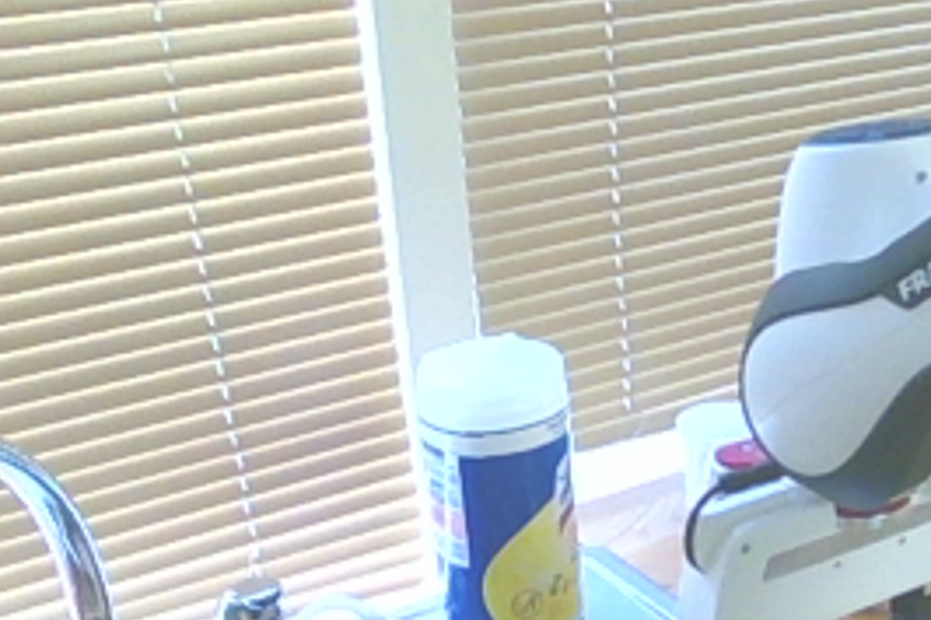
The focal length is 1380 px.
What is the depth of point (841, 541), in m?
0.72
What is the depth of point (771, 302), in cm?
56.7
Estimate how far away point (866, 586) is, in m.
0.73
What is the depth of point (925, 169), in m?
0.62
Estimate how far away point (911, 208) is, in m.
0.62
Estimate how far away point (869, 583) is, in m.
0.73
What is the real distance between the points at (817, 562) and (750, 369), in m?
0.18
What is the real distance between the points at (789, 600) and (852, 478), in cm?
17.8
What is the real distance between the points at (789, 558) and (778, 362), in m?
0.18
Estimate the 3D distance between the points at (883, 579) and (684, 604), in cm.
11.5
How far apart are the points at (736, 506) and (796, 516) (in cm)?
3.1
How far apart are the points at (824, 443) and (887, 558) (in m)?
0.21
